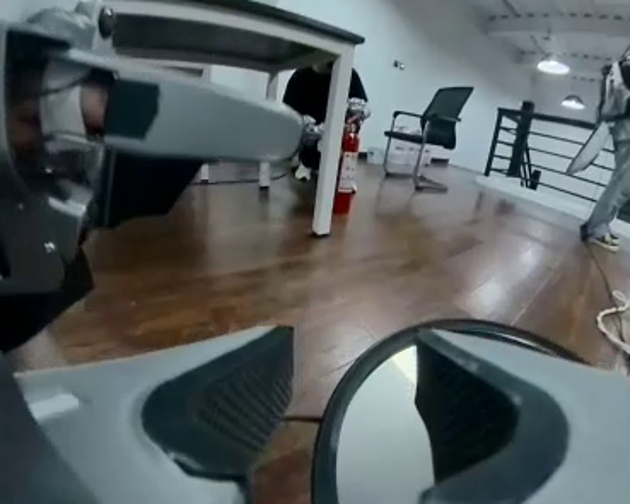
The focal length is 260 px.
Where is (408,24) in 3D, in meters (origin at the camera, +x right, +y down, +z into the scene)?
(1.146, -2.927, 2.360)

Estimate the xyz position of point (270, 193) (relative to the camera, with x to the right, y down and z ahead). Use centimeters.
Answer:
(-26.1, -32.8, 145.6)

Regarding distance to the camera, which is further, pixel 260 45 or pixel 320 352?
pixel 260 45

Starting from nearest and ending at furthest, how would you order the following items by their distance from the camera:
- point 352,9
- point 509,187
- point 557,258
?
point 557,258 < point 352,9 < point 509,187

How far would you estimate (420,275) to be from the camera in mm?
823

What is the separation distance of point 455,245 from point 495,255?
195mm

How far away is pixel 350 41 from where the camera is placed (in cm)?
67.1

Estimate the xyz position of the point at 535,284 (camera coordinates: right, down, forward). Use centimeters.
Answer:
(82.3, 16.2, 77.7)

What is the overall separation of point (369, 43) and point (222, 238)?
2.921 meters

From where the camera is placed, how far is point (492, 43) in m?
3.063

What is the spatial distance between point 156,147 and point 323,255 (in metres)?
0.819

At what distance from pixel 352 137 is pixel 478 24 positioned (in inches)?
177.02

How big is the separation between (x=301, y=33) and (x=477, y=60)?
4.635 m

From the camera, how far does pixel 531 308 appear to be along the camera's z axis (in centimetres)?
65.9

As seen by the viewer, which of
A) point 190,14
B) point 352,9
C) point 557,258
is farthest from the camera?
point 352,9

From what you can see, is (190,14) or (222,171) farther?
(222,171)

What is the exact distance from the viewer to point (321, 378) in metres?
0.490

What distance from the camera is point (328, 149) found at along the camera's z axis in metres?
0.860

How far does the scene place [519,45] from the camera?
326.3 cm

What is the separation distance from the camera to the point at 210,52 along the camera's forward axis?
0.900m

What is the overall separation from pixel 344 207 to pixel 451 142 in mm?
1320

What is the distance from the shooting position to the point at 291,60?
93.9 cm

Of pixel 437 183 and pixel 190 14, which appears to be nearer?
pixel 190 14
